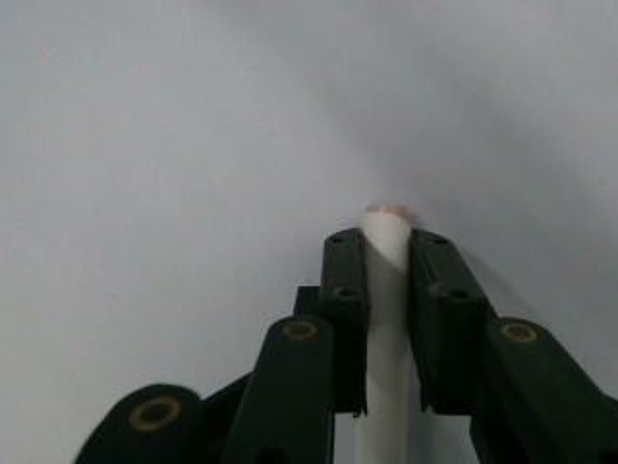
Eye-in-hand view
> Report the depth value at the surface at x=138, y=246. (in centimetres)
About 12.4cm from the camera.
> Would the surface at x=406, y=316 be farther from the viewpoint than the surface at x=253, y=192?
no
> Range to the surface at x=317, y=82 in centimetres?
Maybe 11.7cm.
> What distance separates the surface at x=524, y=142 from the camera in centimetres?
Maybe 10.9cm.
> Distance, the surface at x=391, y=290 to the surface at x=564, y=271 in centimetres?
Close to 5.4cm.
